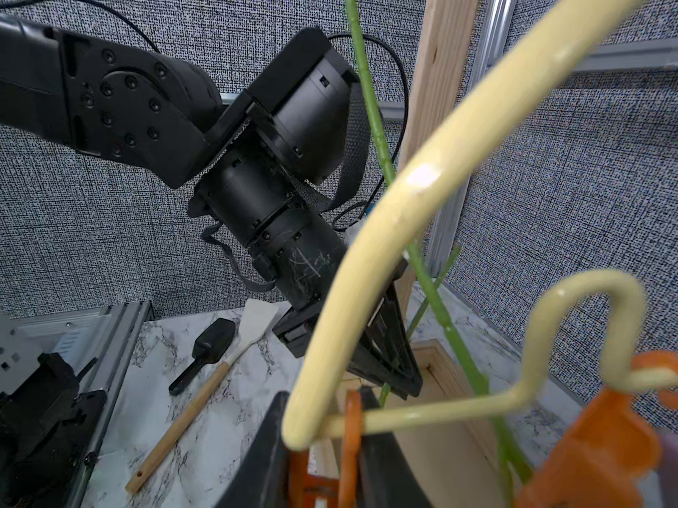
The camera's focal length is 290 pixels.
(1) What distance is point column 318, row 106 from the camera at, in meters?
Solution: 0.154 metres
(2) Estimate the distance that separates point column 273, row 178 and the orange clip at column 348, row 440. In meters, please.
Solution: 0.148 metres
(3) Does the gap between the lens and the orange clip at column 348, row 440 exceed 0.12 metres? Answer yes or no.
Solution: No
(4) Point column 223, row 377 is how far from the camera, in meters?
Solution: 0.471 metres
